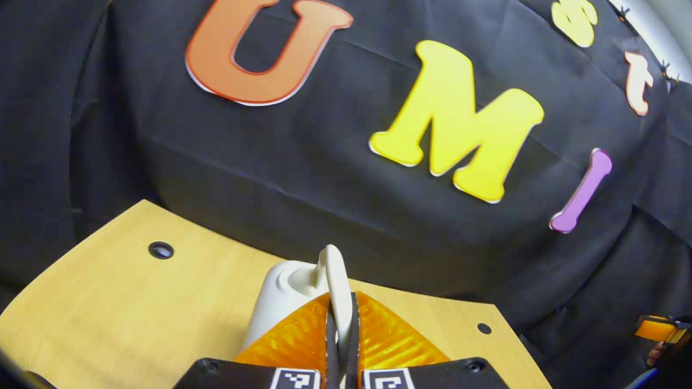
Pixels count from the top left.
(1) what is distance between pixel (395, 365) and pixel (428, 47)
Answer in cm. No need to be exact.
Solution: approximately 54 centimeters
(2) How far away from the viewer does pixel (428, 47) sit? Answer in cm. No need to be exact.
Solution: approximately 44 centimeters
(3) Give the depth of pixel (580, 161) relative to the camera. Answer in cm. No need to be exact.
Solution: approximately 54 centimeters
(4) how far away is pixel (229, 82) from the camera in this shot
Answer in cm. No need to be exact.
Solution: approximately 45 centimeters
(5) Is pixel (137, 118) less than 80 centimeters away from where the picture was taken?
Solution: yes
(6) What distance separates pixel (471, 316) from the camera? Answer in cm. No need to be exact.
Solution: approximately 66 centimeters
